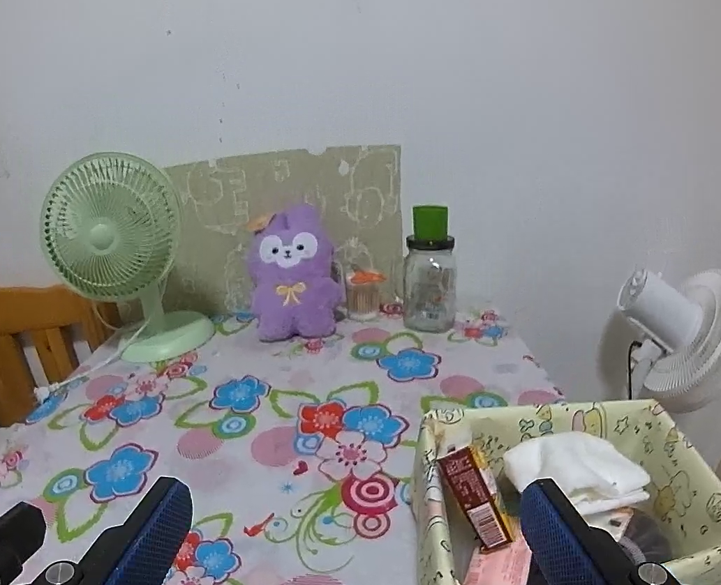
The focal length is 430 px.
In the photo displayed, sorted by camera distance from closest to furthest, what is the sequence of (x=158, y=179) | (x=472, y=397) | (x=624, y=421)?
(x=624, y=421) < (x=472, y=397) < (x=158, y=179)

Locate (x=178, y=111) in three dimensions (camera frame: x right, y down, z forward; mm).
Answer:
(-313, -331, 665)

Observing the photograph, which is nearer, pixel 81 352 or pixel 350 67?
pixel 350 67

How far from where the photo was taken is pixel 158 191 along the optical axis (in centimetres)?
51.7

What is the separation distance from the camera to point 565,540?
78mm

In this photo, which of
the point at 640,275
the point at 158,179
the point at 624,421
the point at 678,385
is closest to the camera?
the point at 624,421

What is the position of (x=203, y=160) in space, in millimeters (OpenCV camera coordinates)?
(-270, -239, 697)

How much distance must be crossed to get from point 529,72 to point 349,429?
2.220ft

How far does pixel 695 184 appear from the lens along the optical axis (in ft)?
2.358

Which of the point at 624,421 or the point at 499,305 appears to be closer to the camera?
the point at 624,421

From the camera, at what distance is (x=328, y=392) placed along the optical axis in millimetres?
499

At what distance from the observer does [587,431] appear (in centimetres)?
27.8

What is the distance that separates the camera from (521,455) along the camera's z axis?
9.56 inches

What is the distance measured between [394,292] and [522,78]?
0.470 m

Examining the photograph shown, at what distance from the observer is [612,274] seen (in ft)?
2.566

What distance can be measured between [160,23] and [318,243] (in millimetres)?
518

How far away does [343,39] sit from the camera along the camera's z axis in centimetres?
64.4

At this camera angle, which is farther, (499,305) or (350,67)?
(499,305)

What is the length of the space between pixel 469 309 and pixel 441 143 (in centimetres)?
29.5

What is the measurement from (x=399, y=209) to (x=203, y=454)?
1.695 feet

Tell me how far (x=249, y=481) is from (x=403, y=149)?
573 mm

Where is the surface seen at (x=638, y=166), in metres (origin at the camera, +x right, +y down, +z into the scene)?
(0.554, -0.280, 0.714)

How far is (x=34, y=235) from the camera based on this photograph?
701mm
